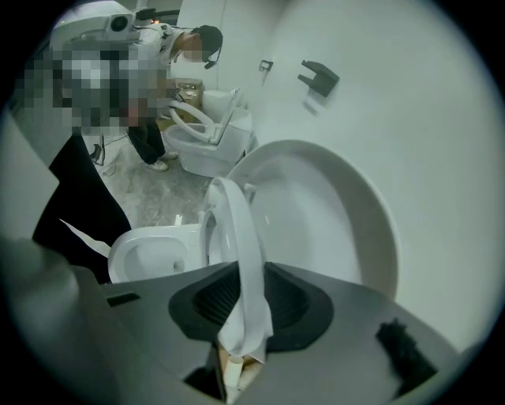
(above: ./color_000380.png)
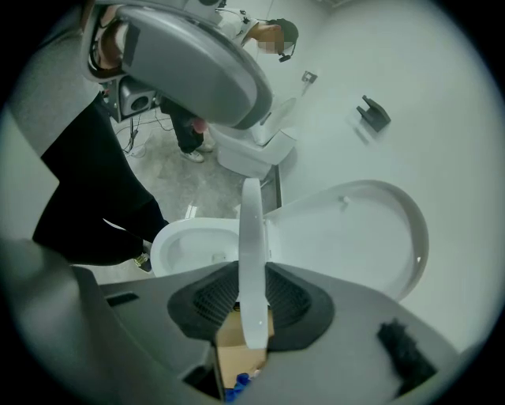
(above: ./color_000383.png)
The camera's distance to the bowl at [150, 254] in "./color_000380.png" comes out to 47.6cm.
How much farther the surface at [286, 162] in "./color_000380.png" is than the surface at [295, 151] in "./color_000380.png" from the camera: 2.3cm.
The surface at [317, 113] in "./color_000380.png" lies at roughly 37.5cm from the camera.
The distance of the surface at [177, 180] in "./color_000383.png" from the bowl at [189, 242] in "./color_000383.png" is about 62.9cm.
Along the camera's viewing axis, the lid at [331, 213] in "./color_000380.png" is 10.8cm out.
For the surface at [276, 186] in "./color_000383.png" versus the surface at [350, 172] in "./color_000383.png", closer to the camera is the surface at [350, 172] in "./color_000383.png".
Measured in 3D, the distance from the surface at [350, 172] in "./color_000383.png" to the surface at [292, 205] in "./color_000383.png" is 40.2cm.
